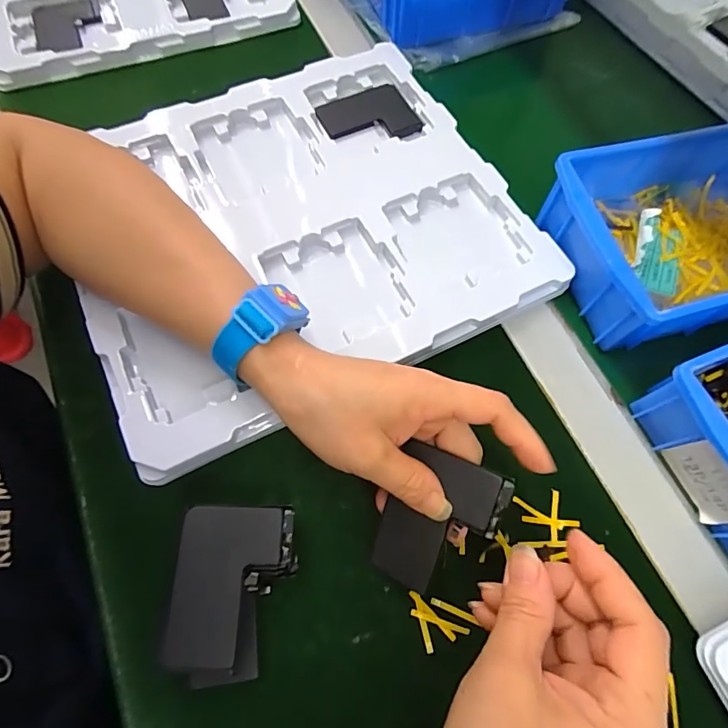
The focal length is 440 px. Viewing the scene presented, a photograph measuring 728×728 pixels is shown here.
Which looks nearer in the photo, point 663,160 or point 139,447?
point 139,447

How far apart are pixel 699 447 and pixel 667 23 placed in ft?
1.442

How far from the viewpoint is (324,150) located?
1.184ft

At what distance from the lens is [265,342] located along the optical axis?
22.4cm

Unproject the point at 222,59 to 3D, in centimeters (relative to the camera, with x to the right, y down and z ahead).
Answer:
(-13.8, -29.6, 43.0)

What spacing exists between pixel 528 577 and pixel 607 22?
1.775 ft

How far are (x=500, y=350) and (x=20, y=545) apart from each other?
0.308m

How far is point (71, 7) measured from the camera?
1.388 feet

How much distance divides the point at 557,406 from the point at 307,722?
0.783 feet

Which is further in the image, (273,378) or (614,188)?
(614,188)

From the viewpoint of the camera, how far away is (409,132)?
0.383 meters

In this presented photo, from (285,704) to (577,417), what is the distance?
0.805ft

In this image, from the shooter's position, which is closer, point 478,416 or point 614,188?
point 478,416

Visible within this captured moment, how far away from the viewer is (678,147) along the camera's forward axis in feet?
1.066

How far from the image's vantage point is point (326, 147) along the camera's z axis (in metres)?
0.363

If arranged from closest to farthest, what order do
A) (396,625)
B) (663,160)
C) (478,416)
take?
(478,416) → (396,625) → (663,160)

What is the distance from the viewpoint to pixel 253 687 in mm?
229

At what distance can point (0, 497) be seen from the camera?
8.57 inches

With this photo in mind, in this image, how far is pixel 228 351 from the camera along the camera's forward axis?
231 mm

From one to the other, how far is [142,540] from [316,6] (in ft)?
1.698

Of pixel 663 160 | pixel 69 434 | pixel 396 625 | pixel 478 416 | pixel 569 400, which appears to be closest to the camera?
pixel 478 416

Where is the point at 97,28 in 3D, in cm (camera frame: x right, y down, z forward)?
(-25.2, -31.7, 41.6)

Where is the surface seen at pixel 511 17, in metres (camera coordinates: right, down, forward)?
(0.150, -0.351, 0.454)
